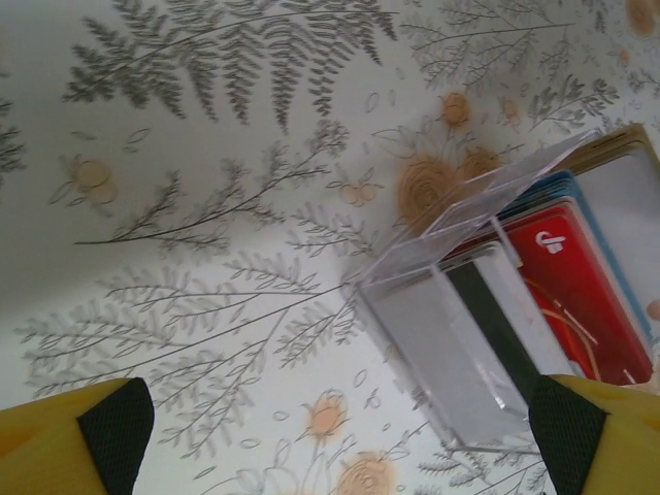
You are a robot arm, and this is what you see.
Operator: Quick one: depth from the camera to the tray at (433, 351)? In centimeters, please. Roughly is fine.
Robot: Roughly 17 centimetres
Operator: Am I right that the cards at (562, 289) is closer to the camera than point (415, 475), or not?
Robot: Yes
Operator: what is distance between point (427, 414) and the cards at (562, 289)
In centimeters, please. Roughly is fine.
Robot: Roughly 9 centimetres
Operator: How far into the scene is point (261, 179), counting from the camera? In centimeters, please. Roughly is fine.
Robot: Roughly 17 centimetres
